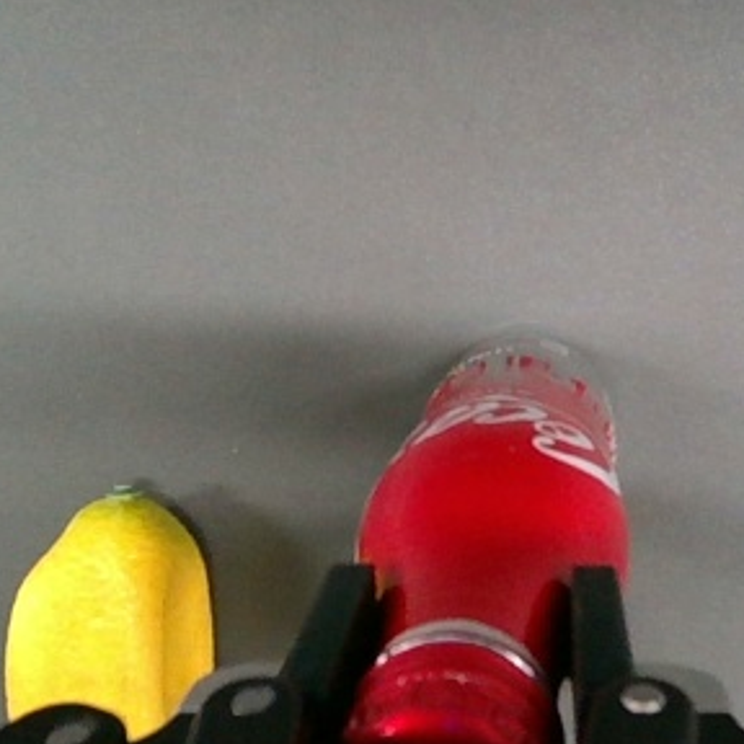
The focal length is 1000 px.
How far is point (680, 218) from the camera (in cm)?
27.8
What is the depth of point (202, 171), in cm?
27.9
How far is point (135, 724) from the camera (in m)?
0.244
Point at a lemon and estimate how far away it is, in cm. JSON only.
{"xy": [109, 621], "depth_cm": 24.5}
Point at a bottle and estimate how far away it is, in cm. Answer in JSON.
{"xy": [494, 499], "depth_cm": 15.6}
